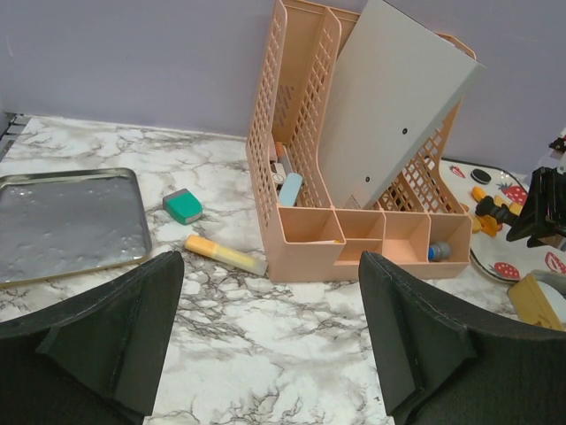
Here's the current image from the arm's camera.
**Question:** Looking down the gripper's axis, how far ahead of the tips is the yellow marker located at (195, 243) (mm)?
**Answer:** Roughly 198 millimeters.

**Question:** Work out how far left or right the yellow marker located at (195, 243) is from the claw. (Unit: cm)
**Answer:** Left 11.7 centimeters.

